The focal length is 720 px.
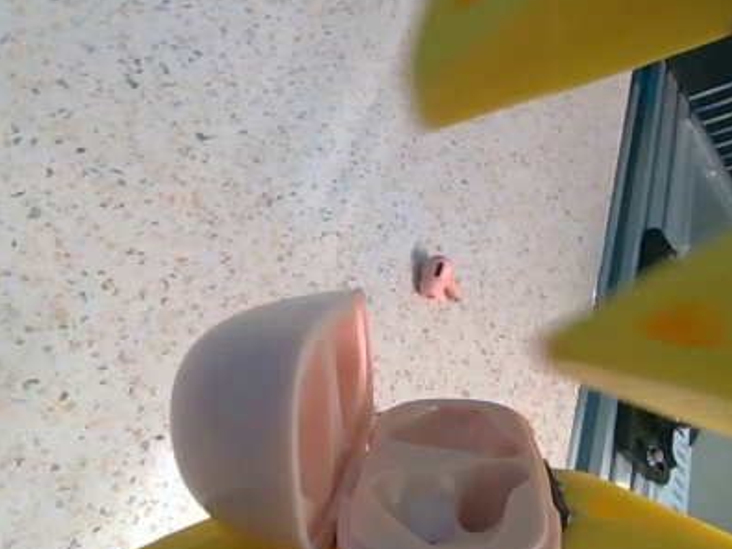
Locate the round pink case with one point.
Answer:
(450, 548)

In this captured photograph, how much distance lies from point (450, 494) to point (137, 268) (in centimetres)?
20.7

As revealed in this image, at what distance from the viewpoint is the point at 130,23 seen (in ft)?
0.894

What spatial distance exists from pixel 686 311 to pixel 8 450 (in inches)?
8.26

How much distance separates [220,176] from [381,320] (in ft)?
0.330

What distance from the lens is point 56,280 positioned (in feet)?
0.782

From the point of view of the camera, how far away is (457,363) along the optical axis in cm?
37.2

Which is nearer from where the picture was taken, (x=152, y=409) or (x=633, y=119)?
(x=152, y=409)

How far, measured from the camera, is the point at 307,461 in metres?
0.063

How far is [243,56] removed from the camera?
1.008 ft

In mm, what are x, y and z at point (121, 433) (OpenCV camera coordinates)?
(-79, 51, 244)

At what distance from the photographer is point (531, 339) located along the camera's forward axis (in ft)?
1.385

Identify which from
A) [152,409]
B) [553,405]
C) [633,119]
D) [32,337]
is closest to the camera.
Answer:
[32,337]

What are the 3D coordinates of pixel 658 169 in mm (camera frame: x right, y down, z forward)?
(263, -95, 621)

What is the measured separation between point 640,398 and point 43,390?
7.90 inches

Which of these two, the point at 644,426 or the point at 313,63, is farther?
the point at 644,426

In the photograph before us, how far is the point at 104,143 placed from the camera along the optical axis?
25.7cm

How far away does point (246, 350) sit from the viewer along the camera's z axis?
0.214ft
